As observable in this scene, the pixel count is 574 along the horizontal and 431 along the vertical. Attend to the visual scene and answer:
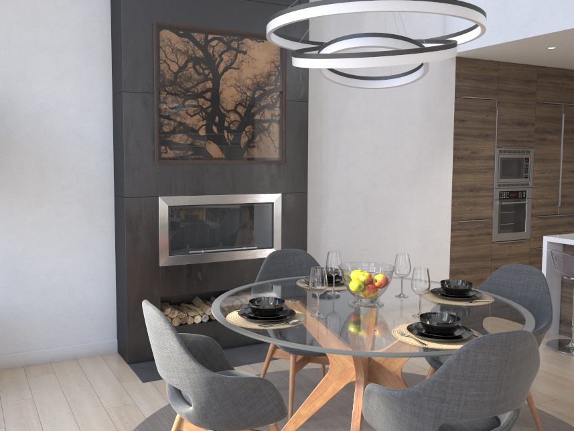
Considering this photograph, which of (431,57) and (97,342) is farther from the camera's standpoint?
(97,342)

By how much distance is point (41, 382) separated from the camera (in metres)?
3.90

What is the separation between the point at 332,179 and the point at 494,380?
11.2 feet

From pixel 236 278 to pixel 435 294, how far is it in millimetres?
1955

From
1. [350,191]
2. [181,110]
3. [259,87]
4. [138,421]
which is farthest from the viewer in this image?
[350,191]

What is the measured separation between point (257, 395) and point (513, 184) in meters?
5.01

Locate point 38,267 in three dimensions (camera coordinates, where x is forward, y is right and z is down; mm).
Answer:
(4203, -1777, 373)

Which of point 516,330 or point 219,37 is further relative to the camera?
point 219,37

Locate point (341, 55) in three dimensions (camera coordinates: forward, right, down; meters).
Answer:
(2.47, 0.23, -0.67)

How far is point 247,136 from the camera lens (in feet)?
14.9

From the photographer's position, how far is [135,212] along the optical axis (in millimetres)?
4188

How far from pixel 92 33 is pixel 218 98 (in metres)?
1.02

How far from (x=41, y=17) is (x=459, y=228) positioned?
435cm

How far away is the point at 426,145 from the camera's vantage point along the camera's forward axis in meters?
5.86

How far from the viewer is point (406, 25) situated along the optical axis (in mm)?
5615

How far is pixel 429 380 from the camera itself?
206 centimetres

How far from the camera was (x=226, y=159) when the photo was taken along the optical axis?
14.7 feet

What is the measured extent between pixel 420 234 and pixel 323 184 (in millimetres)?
1257

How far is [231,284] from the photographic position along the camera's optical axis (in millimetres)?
4605

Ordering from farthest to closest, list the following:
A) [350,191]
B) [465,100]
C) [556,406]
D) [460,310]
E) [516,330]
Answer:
[465,100] > [350,191] > [556,406] > [460,310] > [516,330]

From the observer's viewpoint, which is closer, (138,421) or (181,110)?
(138,421)

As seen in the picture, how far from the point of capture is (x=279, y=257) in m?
3.83

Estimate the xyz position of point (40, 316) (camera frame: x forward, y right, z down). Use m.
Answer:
(4.24, -1.78, 0.73)
